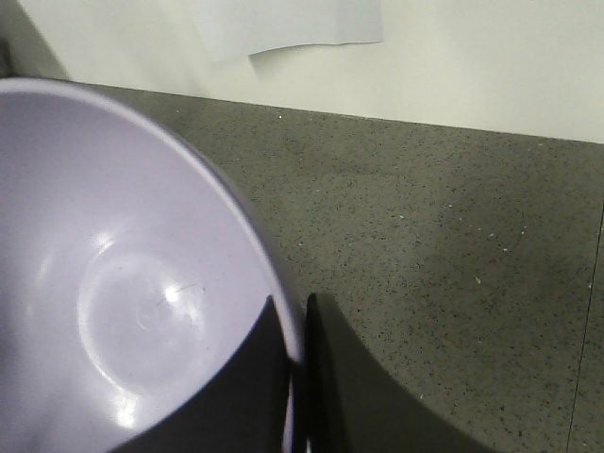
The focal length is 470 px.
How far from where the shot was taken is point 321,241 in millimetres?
506

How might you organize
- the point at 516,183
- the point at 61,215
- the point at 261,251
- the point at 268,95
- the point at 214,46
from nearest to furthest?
the point at 261,251
the point at 61,215
the point at 516,183
the point at 214,46
the point at 268,95

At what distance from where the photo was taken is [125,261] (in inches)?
6.07

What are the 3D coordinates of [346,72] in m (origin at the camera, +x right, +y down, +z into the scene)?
(0.052, -0.162, 0.555)

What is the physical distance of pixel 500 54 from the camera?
0.452 meters

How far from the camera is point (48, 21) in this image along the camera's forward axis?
74.2cm

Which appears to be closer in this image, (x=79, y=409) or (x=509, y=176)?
(x=79, y=409)

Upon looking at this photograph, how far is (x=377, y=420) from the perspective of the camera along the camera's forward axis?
66 mm

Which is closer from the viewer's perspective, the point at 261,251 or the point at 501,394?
the point at 261,251

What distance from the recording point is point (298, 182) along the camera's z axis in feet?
1.856

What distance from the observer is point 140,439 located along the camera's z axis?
0.197 feet

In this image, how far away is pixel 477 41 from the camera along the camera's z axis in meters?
0.452

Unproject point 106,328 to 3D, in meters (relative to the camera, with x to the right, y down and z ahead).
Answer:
(-0.066, 0.040, 0.157)

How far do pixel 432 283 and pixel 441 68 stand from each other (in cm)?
22.5

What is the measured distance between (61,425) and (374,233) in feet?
1.240

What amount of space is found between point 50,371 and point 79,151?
0.077 meters

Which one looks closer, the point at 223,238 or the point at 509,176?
the point at 223,238

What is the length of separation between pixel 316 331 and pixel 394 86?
1.591 feet

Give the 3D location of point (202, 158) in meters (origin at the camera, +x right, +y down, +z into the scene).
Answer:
(-0.023, -0.012, 0.106)

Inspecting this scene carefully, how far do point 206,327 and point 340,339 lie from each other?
0.224 ft

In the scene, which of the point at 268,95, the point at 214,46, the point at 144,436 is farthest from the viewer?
the point at 268,95

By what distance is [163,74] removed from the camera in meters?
0.719

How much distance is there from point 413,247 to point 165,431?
1.410 feet
